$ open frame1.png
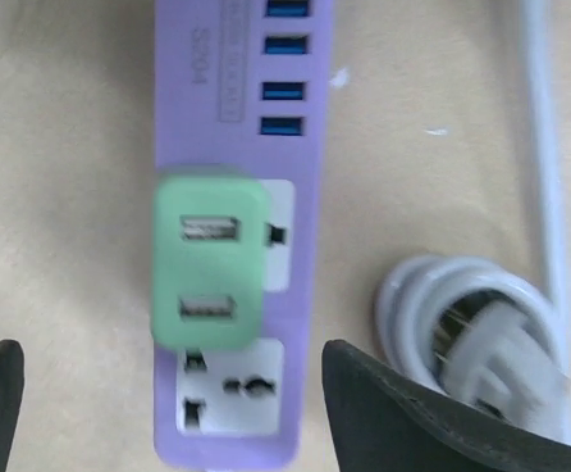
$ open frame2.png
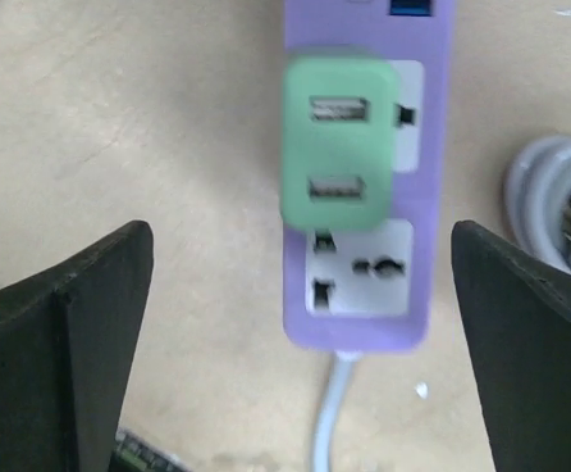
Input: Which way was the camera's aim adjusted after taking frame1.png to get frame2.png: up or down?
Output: down
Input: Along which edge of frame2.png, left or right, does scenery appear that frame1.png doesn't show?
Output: left
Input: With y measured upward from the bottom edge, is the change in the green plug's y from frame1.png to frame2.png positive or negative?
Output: positive
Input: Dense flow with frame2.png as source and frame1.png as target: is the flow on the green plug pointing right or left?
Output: left
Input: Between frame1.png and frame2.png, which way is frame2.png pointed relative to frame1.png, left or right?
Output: left
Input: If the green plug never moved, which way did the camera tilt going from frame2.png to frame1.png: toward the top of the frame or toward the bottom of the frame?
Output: toward the top of the frame
